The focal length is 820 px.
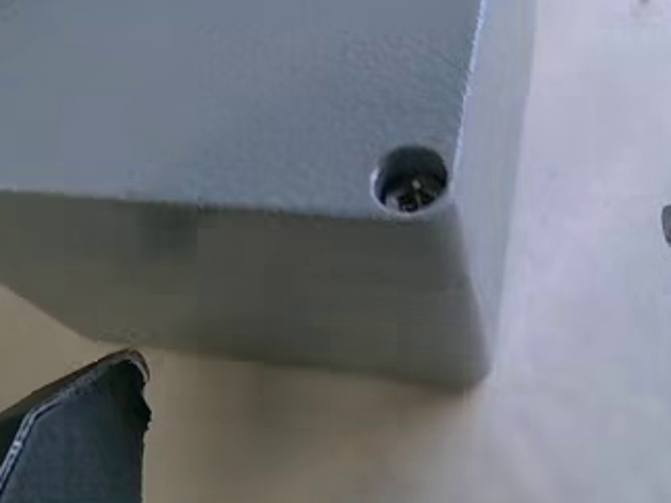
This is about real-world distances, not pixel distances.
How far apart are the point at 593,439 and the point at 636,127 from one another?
2.40 inches

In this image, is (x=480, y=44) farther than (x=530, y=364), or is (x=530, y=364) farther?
(x=530, y=364)

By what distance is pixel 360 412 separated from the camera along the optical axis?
13.8 centimetres

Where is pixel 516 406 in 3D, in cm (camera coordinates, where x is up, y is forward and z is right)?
(-2.6, 13.5, 3.0)

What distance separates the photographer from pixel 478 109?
103mm

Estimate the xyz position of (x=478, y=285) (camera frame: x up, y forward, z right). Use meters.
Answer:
(-0.005, 0.111, 0.020)

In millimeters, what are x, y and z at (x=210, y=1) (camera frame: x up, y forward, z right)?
(34, 109, -17)

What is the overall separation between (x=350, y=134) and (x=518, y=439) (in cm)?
6.5

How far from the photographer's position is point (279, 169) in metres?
0.095

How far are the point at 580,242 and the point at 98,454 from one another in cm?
9.3

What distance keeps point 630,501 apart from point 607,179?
0.190ft

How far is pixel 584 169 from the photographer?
0.498ft

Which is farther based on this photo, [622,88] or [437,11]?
[622,88]

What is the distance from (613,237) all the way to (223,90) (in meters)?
0.079

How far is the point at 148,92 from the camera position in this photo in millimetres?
104

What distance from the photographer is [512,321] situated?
0.142 meters

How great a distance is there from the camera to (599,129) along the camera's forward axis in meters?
0.155

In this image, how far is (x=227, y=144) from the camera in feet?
0.321

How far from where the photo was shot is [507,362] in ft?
0.455
